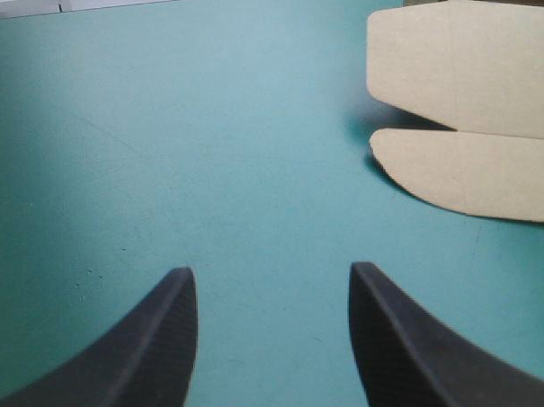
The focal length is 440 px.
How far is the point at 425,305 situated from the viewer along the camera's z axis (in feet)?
1.162

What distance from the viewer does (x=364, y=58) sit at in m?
0.574

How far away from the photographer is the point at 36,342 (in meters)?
0.308

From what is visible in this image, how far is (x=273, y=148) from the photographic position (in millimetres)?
450

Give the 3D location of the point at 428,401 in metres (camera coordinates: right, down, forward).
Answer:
(0.023, 0.029, 0.068)

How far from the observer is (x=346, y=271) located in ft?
1.203

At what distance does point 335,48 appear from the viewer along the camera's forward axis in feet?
1.917

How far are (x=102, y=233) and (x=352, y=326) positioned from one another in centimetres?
29.9

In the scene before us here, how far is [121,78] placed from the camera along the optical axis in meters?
0.501

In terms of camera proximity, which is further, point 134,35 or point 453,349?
point 134,35

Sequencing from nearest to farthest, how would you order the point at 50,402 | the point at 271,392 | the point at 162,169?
1. the point at 50,402
2. the point at 271,392
3. the point at 162,169

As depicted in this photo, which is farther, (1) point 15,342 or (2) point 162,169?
(2) point 162,169

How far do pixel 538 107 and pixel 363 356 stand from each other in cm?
40.7

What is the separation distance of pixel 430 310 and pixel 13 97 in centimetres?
45.1

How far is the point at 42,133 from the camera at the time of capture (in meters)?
0.434

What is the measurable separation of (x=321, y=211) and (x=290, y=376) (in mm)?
148

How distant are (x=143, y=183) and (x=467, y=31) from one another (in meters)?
0.337

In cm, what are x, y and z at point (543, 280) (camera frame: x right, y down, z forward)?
(22.6, 6.4, 38.1)

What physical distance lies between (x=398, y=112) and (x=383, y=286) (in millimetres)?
441

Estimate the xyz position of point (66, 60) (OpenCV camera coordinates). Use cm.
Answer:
(-23.9, -16.7, 51.3)

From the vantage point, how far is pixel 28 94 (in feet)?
1.534

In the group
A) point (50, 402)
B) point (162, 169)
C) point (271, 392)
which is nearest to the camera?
point (50, 402)
